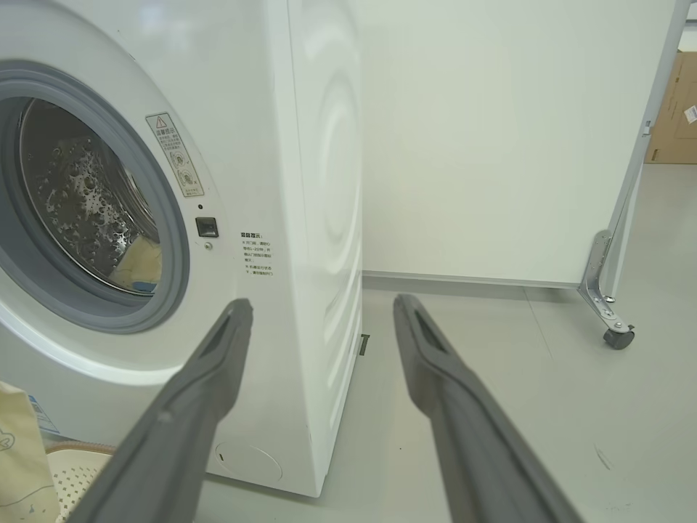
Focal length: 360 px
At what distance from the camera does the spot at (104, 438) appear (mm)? 599mm
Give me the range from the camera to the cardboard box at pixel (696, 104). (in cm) 188.8cm
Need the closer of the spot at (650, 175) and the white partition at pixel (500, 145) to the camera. the white partition at pixel (500, 145)
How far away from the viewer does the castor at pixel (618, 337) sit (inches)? 33.9in
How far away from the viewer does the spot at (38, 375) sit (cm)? 54.8cm
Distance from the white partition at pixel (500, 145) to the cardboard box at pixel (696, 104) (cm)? 188.1cm
